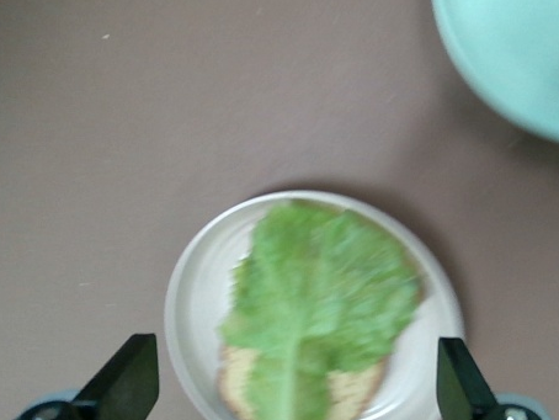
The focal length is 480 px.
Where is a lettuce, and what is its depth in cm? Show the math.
Position in the image: (326, 283)
Opposite edges: (236, 270), (352, 371)
Size in the image = √((352 − 236)² + (371 − 270)²) = 154 px
Actual size ≈ 10.0 cm
Distance = focal length × actual size / size in the image = 480 × 10.0 / 154 = 31.2 cm
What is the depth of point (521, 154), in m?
0.29
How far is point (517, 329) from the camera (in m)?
0.32
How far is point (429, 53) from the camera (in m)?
0.30
